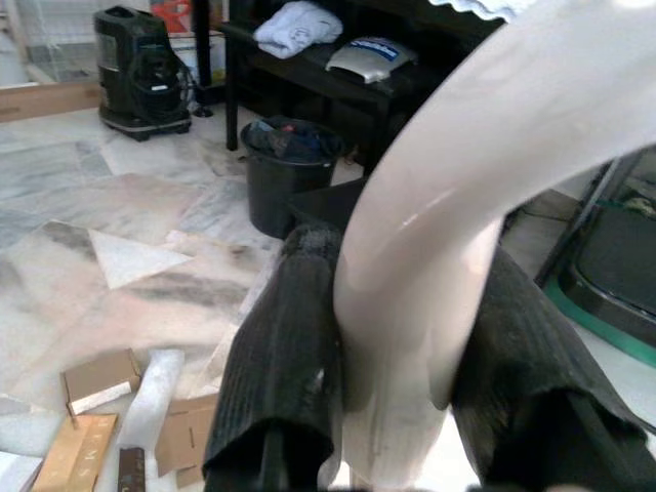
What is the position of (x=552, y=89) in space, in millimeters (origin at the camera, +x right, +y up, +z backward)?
(34, 22, -63)

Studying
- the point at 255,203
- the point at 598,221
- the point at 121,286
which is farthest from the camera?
the point at 255,203

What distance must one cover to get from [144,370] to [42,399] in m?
0.171

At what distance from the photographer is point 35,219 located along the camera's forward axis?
110.2 centimetres

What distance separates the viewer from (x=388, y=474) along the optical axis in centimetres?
8.6

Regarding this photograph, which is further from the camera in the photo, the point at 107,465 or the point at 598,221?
the point at 598,221

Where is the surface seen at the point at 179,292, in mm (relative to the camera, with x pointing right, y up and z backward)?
(-357, -134, -978)

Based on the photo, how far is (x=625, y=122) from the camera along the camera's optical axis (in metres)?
0.061

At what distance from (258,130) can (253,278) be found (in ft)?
1.304

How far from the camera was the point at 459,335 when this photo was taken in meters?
0.062

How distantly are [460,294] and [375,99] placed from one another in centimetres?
104.5

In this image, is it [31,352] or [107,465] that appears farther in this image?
[31,352]

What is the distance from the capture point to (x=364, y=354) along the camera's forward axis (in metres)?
0.064

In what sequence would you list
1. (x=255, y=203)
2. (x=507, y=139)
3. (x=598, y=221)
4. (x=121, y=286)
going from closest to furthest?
(x=507, y=139), (x=598, y=221), (x=121, y=286), (x=255, y=203)

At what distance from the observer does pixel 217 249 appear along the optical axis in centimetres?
111.4

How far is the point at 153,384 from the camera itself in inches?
29.95

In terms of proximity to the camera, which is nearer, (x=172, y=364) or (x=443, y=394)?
(x=443, y=394)

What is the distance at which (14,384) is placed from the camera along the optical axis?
76.1cm

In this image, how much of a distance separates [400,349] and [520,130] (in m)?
0.039

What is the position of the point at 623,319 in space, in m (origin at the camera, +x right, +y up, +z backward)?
(0.409, -0.117, -0.579)

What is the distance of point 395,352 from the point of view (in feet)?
0.204

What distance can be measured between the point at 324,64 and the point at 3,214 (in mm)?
940

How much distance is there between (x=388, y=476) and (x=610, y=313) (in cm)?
63.7
